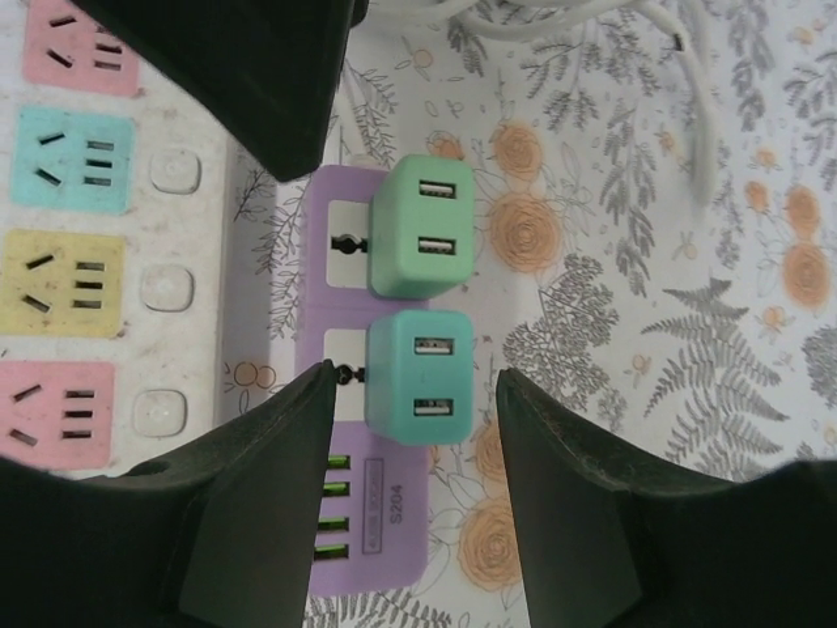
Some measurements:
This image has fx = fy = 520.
Tapping the white power strip at x=154, y=323 on its right side as the camera sees it: will that move the white power strip at x=154, y=323 away from the teal cube-shaped plug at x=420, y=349?
a) yes b) no

a)

Putting the teal cube-shaped plug and the white power strip at x=154, y=323 in a lunchbox without changing their sideways order in the image, on which side does the white power strip at x=154, y=323 end up: right or left?
a) right b) left

b)

If the photo were read like a map with north at the top, which of the purple socket strip at x=385, y=506 or the teal cube-shaped plug would be further north?
a) the teal cube-shaped plug b) the purple socket strip

a)

